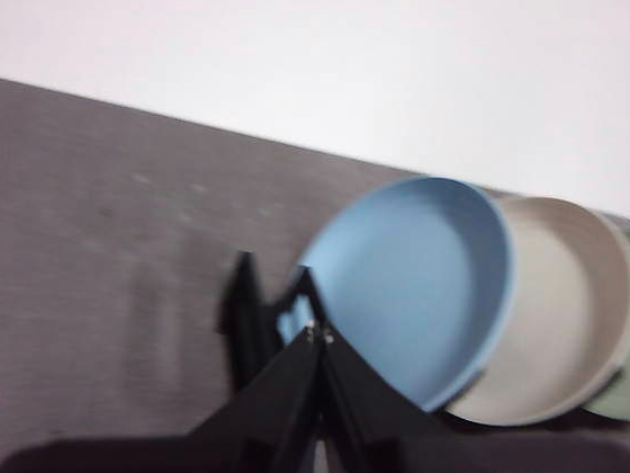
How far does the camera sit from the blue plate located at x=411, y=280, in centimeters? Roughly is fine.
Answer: 40 cm
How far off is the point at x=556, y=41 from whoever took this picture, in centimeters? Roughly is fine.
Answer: 82 cm
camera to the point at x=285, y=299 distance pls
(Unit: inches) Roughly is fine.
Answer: 17 in
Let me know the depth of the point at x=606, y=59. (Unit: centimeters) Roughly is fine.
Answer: 86 cm
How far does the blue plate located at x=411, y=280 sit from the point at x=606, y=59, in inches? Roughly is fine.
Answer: 28 in
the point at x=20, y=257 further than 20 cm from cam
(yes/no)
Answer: yes
